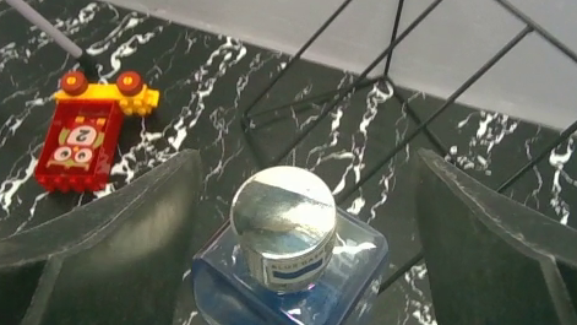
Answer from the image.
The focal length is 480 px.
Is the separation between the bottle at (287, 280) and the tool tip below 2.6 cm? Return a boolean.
false
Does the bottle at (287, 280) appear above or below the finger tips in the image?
below
